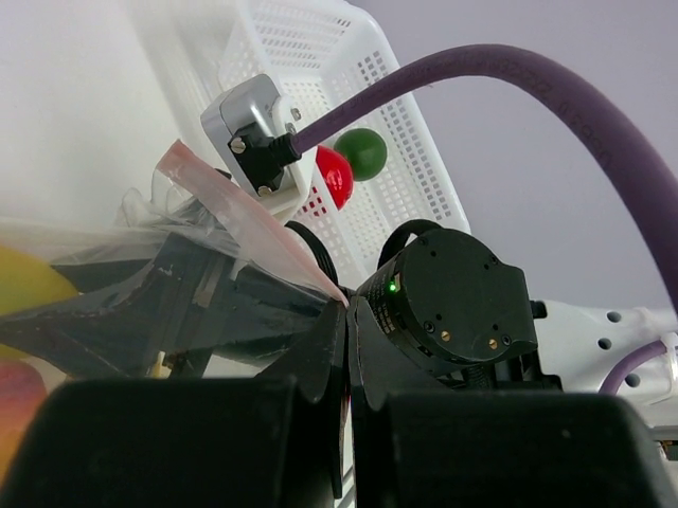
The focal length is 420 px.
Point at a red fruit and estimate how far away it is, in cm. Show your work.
Location: (335, 168)
Edge pixels: (325, 147), (348, 198)
Size in the image = √((348 − 325)² + (198 − 147)²) = 56 px
Physical size ≈ 5.8 cm
Distance = focal length × physical size / size in the image = 420 × 5.8 / 56 = 43.5 cm
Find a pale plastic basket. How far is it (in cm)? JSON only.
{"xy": [323, 50], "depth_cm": 55.1}
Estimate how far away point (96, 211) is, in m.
0.327
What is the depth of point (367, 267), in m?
0.550
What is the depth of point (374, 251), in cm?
57.2
